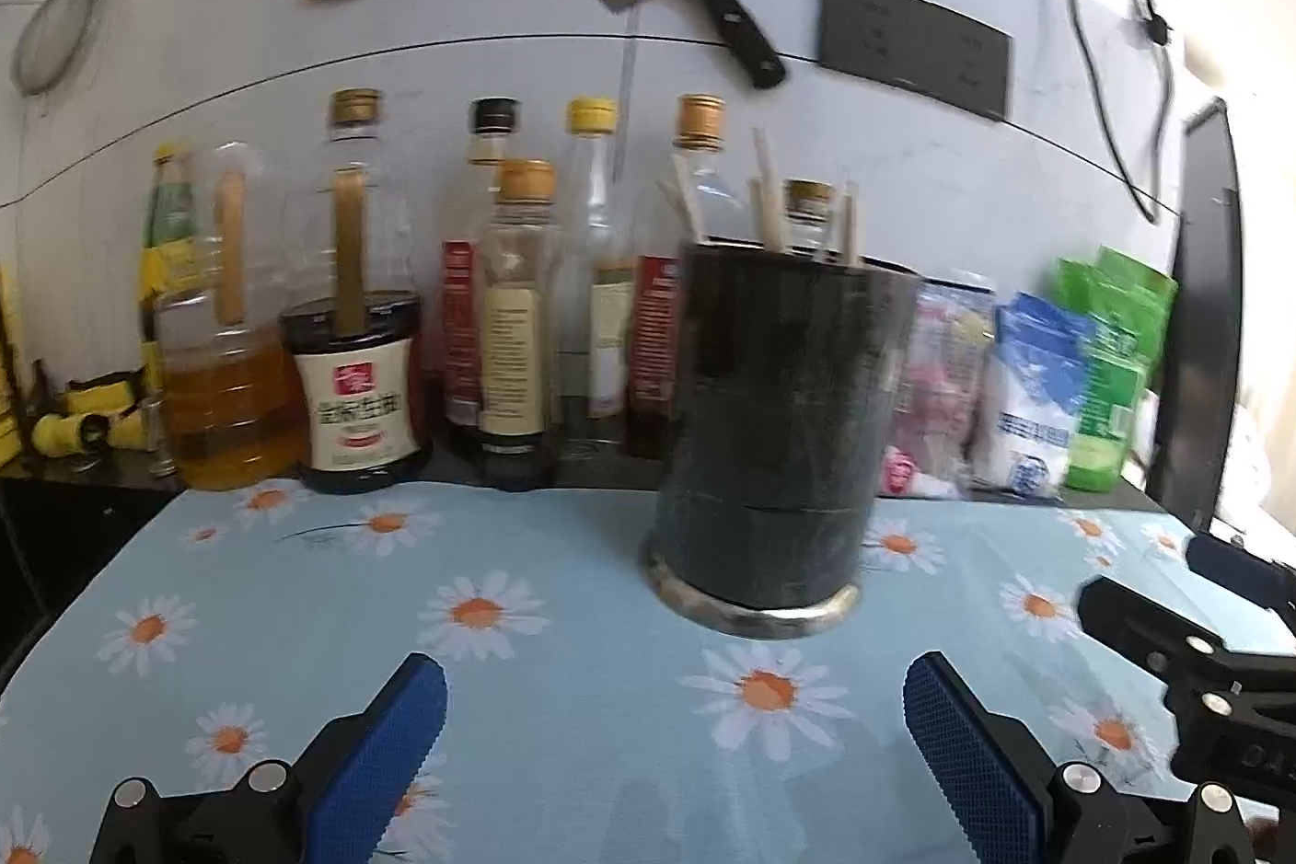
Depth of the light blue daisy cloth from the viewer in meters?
0.164 m

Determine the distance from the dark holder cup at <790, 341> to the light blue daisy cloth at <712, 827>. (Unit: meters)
0.170 m

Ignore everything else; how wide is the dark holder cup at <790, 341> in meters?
0.091 m

